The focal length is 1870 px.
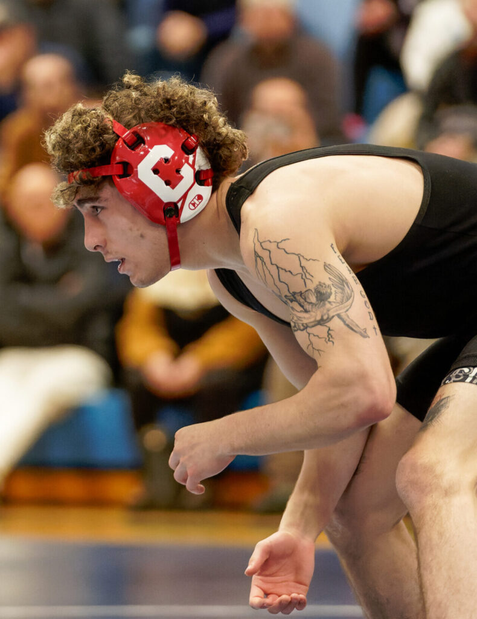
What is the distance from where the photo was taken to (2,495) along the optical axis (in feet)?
37.8

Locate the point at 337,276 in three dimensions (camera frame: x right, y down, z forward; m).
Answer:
(0.23, -0.07, 4.25)

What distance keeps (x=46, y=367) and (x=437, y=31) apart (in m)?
3.68

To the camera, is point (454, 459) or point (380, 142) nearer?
point (454, 459)

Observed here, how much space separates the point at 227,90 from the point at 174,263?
834cm

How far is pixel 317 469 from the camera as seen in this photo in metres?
5.51

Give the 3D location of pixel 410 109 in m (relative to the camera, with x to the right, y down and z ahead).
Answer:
(1.12, -1.30, 12.19)

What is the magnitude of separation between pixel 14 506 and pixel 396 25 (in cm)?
467

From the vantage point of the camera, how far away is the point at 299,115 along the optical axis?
11.5 m

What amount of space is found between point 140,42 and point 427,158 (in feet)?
34.2

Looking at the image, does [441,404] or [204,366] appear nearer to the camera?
[441,404]

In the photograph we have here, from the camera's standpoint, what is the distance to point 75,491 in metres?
11.5

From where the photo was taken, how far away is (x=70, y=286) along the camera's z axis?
11969 millimetres

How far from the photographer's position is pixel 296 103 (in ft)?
38.3

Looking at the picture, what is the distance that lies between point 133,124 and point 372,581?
1.49 m

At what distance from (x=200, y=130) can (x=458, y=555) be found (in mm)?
1535

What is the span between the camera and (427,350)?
5578 mm

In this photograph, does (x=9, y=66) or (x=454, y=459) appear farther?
(x=9, y=66)

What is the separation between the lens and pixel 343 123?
42.7ft

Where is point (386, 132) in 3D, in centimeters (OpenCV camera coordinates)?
(97, -116, 1223)

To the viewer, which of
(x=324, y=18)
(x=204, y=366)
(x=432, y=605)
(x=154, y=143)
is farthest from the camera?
(x=324, y=18)

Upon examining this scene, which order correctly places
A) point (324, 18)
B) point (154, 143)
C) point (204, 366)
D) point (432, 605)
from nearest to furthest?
point (432, 605), point (154, 143), point (204, 366), point (324, 18)

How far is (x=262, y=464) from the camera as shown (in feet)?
35.6
